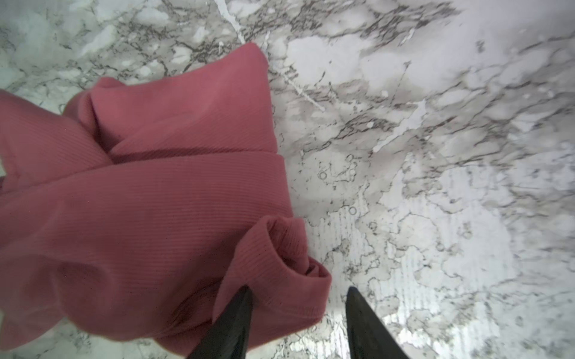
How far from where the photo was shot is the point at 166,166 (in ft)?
0.319

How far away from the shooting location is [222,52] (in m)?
0.168

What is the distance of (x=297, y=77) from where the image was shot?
156 mm

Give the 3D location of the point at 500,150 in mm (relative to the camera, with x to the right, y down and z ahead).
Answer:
(133, -21, 130)

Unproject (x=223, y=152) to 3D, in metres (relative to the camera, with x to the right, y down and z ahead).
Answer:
(-0.040, -0.017, 0.113)

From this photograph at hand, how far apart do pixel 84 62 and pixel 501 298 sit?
0.371 metres

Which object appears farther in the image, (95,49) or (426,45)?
(95,49)

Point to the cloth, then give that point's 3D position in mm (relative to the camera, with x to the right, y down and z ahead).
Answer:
[156,202], at (-64, 8, 92)

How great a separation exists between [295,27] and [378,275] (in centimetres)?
18.5

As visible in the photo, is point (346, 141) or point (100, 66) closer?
point (346, 141)

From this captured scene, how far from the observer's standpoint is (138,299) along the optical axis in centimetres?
8.7

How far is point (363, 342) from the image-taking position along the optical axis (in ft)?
0.224

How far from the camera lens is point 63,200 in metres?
0.089

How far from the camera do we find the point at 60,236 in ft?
0.277

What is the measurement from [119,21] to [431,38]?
0.883 feet

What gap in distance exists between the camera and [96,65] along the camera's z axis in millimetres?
186

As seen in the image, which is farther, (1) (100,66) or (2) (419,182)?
(1) (100,66)

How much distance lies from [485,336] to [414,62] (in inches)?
6.74
